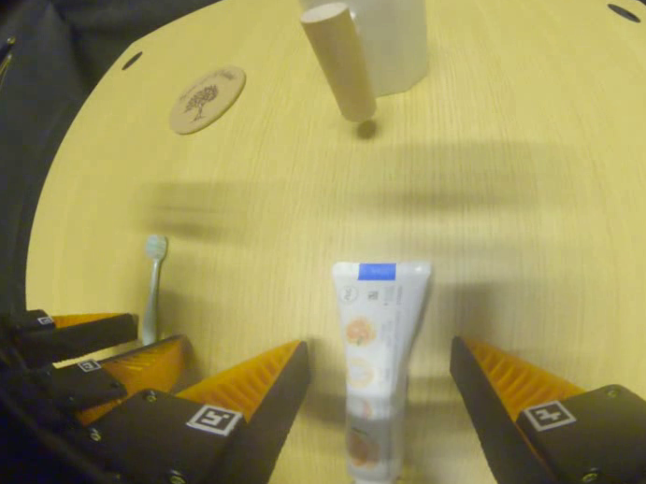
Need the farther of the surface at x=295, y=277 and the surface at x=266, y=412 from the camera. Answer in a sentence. The more distant is the surface at x=295, y=277.
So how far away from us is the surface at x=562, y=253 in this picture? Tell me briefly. Roughly 0.127 m from the viewpoint.
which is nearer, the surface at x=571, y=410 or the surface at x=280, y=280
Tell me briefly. the surface at x=571, y=410
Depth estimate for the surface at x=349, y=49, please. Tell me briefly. Around 0.108 m.
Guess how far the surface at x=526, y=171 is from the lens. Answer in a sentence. That's 0.142 m.
